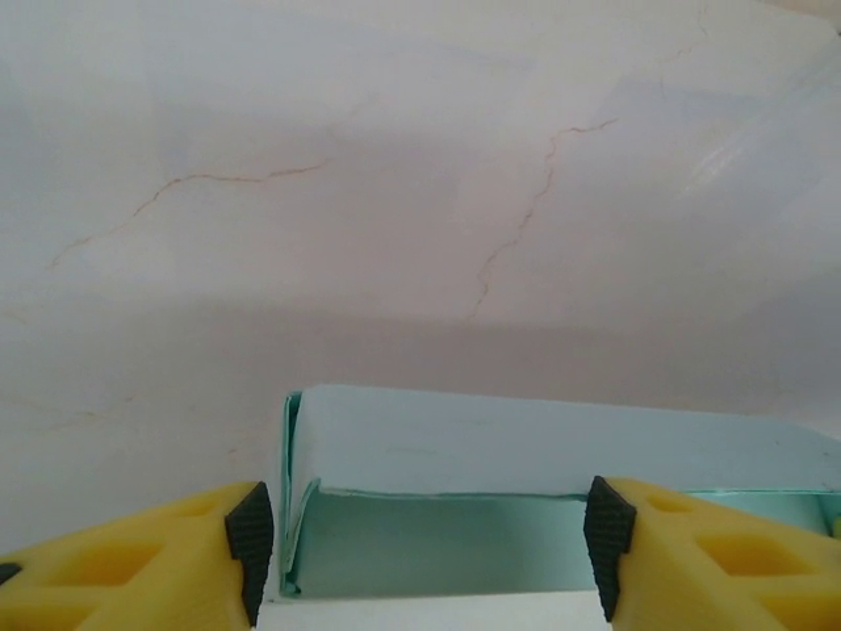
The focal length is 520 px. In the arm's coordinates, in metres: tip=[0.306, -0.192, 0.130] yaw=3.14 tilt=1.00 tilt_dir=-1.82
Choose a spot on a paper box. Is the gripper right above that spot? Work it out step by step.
Paper box: at (413, 493)
Going straight down, the gripper lands at: (429, 507)
Gap right in the picture ~ -0.004 m
Gap up in the picture ~ 0.002 m
Picture right, in the arm's axes = (cos(yaw), sin(yaw)) = (cos(3.14), sin(3.14)) = (-1.000, 0.002)
Picture up, in the arm's axes = (-sin(yaw), cos(yaw)) = (-0.002, -1.000)
Move = gap right * picture right + gap up * picture up = -0.004 * (-1.000, 0.002) + 0.002 * (-0.002, -1.000) = (0.004, -0.002) m
New position = tip + move = (0.306, -0.192) + (0.004, -0.002) = (0.310, -0.194) m
Distance to move = sqrt(0.004**2 + (-0.002)**2) = 0.004 m
Lined up (within 0.02 m)? 0.004 < 0.02, so yes
